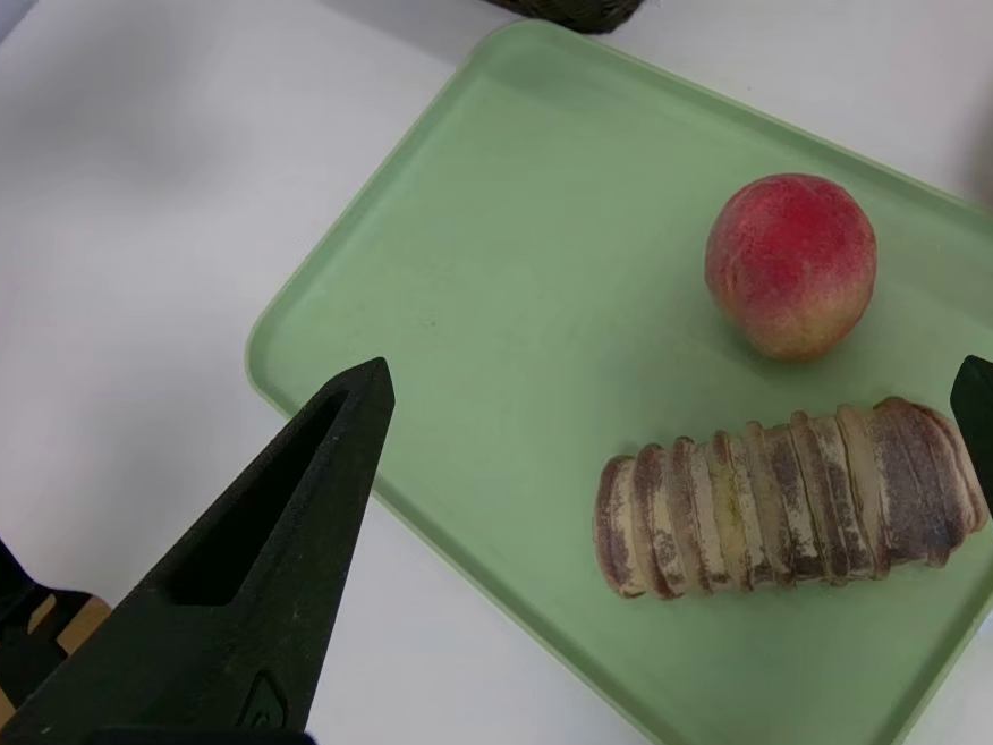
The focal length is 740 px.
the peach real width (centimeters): 6.5
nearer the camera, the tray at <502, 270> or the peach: peach
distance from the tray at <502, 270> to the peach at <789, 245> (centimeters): 17.1
